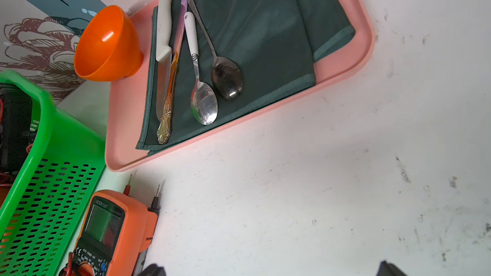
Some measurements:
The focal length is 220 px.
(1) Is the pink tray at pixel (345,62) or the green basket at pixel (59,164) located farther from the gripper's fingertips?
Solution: the green basket
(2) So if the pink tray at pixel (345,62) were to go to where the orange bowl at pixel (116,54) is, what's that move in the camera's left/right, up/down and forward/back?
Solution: left: 11.3 inches, up: 1.7 inches, forward: 3.4 inches
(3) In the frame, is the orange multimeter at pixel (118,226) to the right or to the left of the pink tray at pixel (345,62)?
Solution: left
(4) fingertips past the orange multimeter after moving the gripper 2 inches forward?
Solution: no
